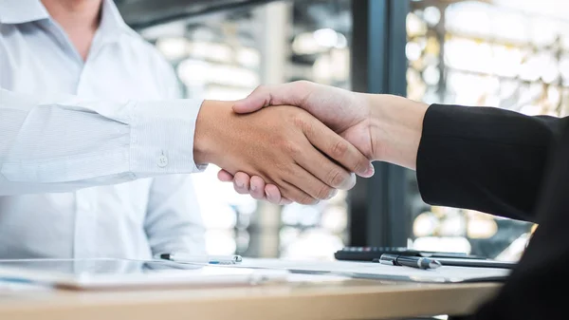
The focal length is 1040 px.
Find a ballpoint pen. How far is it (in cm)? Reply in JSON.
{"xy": [201, 258], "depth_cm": 133.9}
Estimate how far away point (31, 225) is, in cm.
172.4
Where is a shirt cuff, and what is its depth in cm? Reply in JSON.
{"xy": [163, 138], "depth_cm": 147.0}
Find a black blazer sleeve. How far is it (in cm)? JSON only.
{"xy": [485, 158], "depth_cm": 136.1}
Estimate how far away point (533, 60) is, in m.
2.19
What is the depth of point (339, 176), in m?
1.60
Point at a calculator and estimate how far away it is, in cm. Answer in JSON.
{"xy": [393, 251], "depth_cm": 145.2}
